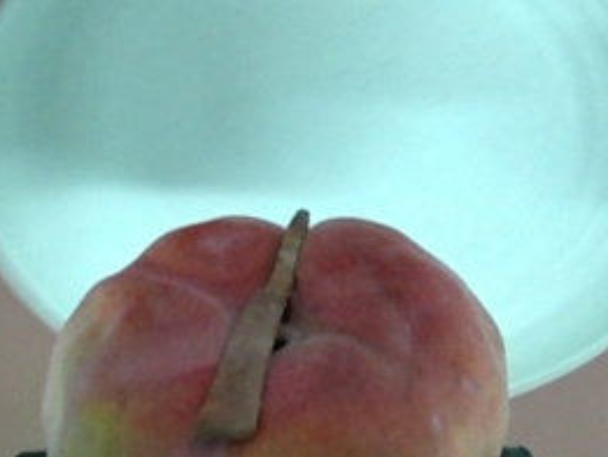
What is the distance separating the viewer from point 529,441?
397 mm

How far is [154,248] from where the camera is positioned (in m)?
0.16

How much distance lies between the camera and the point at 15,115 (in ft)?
0.85

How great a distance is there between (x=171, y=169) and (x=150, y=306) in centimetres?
14.3

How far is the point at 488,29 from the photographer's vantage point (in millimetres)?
241

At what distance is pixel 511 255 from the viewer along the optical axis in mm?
299

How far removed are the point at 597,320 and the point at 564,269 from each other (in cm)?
2.0

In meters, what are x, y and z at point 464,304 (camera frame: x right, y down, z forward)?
(0.028, 0.013, 0.156)

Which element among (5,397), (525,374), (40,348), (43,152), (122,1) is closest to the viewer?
(122,1)

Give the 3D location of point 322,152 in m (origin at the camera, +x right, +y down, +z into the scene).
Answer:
(0.006, -0.023, 0.276)

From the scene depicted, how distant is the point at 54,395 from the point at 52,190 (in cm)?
14.6

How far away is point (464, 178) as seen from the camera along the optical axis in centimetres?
27.9

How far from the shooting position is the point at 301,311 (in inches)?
5.68

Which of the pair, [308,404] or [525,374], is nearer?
[308,404]

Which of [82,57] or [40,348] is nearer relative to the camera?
[82,57]

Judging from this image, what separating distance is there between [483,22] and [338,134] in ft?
0.19

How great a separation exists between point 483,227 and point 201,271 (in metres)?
0.16

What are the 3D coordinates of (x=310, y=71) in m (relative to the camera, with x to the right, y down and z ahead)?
(0.002, -0.045, 0.256)

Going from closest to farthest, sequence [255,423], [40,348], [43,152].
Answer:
[255,423] → [43,152] → [40,348]

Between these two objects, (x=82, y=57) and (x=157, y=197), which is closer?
(x=82, y=57)

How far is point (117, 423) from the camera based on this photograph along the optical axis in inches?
5.33

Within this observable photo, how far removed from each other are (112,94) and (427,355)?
6.09 inches

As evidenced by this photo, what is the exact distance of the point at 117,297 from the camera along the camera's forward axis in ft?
0.48
